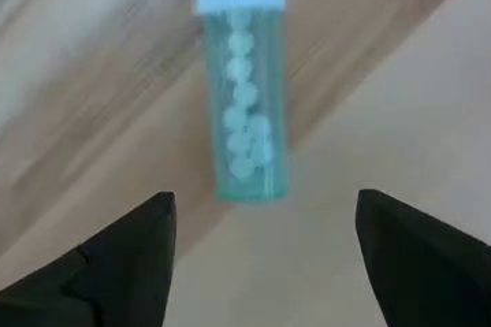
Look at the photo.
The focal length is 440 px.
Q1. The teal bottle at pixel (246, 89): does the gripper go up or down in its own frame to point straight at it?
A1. up

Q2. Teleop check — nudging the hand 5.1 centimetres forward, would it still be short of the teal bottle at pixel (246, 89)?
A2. no

